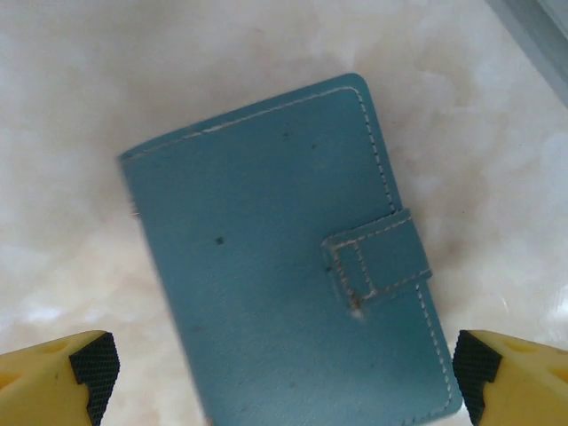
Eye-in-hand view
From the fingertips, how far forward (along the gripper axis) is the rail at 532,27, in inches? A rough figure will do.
2 inches.
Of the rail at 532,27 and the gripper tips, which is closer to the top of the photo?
The rail at 532,27.
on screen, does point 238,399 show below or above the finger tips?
Below.
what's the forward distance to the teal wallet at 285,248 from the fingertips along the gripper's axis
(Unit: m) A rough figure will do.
0.02 metres.
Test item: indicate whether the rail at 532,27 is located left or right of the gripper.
Right.
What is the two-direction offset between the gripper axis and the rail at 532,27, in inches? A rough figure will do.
Right 3 inches, then up 3 inches.
